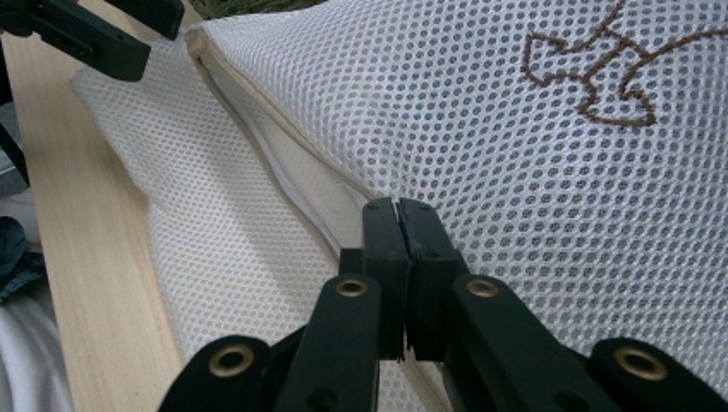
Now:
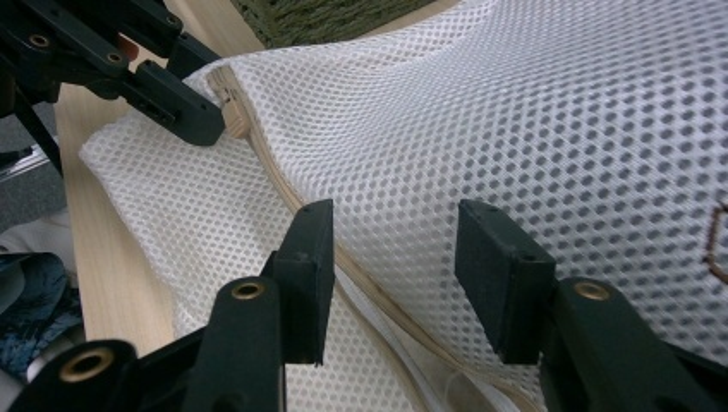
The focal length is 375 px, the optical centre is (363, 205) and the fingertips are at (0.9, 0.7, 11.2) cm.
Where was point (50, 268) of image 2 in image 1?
[11, 234]
